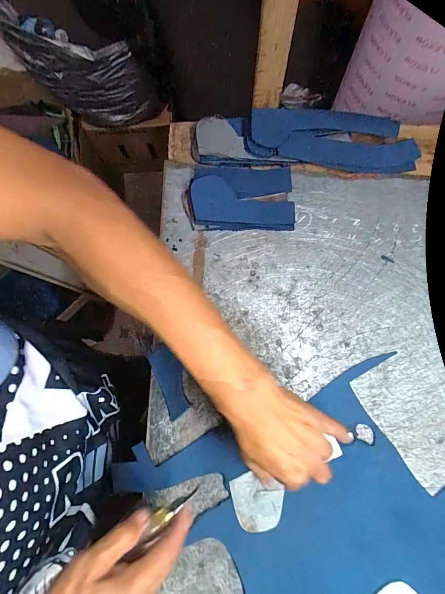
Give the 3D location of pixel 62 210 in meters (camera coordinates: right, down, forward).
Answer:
(-0.113, -0.061, 0.232)

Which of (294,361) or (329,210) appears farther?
(329,210)

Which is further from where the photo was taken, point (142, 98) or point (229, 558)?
point (142, 98)

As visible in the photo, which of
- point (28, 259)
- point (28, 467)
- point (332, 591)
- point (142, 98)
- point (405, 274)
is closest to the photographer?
point (28, 467)

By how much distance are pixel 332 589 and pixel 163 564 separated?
0.22 meters

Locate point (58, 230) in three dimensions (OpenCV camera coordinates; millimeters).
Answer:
(-117, -47, 235)

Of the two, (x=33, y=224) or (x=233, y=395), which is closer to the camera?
(x=33, y=224)

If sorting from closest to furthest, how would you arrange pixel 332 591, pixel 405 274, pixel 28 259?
pixel 332 591, pixel 405 274, pixel 28 259

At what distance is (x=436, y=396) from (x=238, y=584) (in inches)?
12.45

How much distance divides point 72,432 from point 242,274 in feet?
0.88

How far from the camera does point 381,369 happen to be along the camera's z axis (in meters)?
0.42

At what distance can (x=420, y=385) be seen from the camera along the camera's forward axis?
0.41 m

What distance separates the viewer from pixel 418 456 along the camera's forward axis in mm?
393

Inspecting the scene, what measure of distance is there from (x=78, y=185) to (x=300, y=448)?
29.2cm

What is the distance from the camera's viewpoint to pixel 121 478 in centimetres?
38.0

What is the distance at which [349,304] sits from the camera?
0.44 meters

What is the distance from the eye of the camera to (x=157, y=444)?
38.6cm

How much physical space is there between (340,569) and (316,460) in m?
0.17

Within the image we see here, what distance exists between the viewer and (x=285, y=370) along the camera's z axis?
414mm

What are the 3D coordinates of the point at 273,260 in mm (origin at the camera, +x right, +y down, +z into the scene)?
(70, -50, 446)

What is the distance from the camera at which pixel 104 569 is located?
0.26 m

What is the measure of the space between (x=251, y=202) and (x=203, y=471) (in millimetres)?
347

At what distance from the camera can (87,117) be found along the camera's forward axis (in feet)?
3.94
